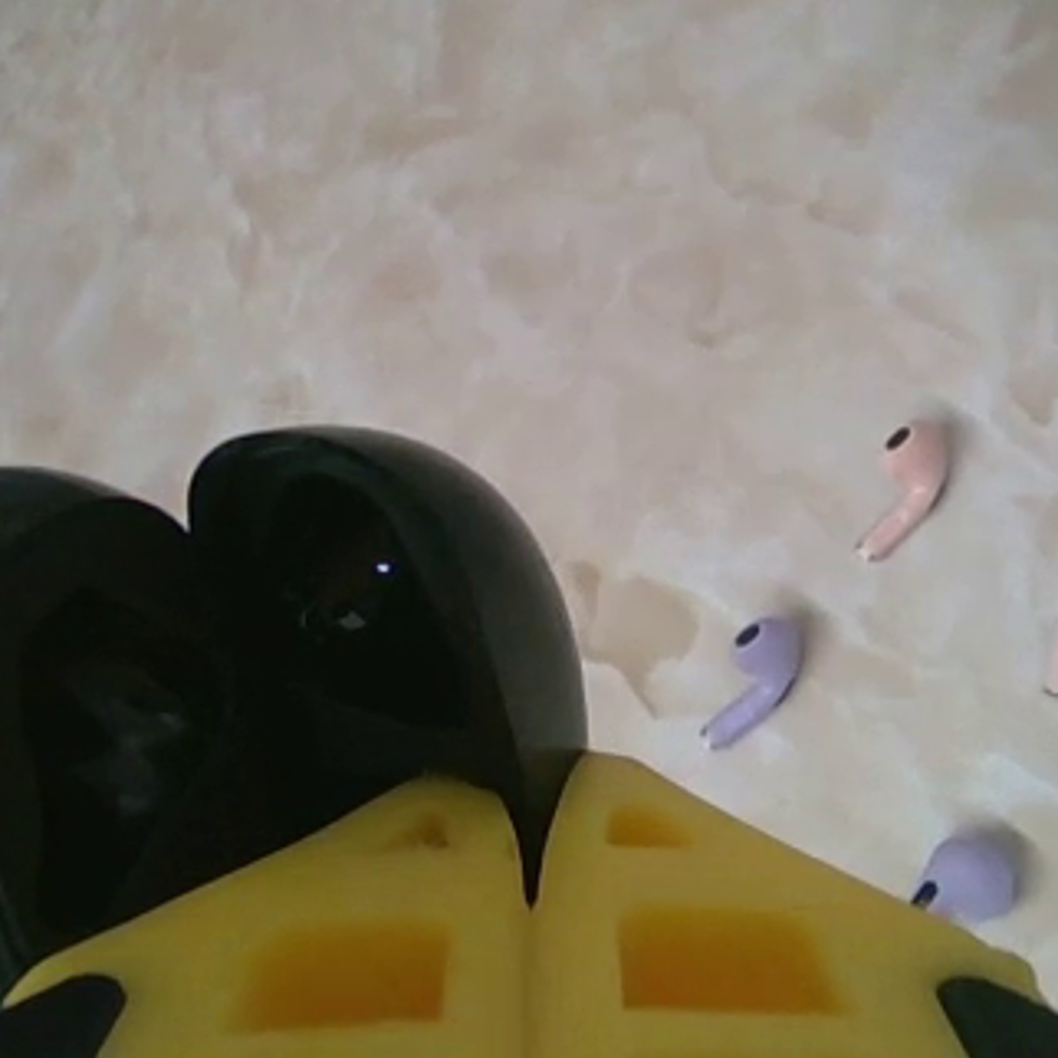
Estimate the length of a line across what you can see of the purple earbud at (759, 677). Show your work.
True size ≈ 2.9 cm
Edges: (739, 736), (780, 618)
Size in the image = sqrt((780 - 739)^2 + (736 - 618)^2) = 125 px
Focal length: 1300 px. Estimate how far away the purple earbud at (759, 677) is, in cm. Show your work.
Depth = focal length * true size / size in the image = 1300 * 2.9 / 125 = 30.2 cm
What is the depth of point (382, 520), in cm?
8.3
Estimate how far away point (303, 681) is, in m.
0.090
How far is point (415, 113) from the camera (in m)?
0.438
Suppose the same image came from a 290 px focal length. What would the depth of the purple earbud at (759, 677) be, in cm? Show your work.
Depth = focal length * true size / size in the image = 290 * 2.9 / 125 = 6.7 cm
